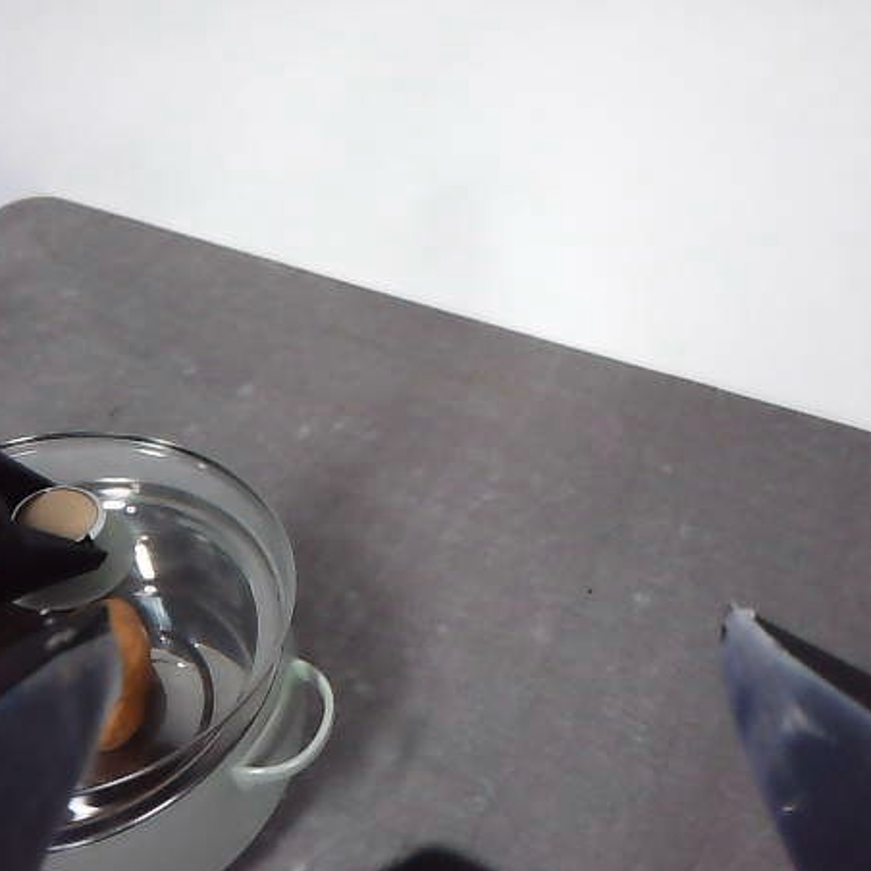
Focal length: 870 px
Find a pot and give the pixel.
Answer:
(241, 769)
